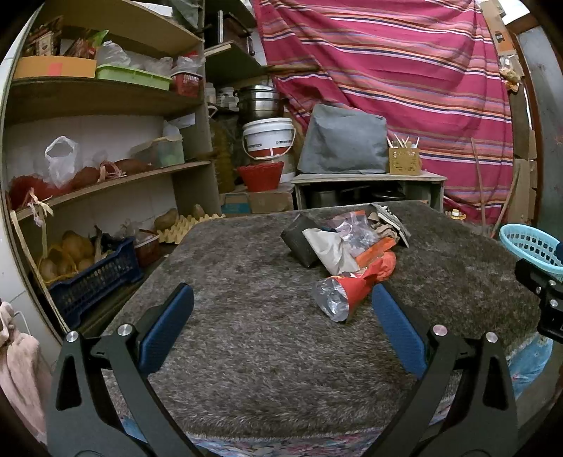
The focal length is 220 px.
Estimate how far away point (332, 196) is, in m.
1.082
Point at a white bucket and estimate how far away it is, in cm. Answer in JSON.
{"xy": [266, 138], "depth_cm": 111.1}
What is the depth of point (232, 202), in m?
0.988
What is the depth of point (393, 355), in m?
0.161
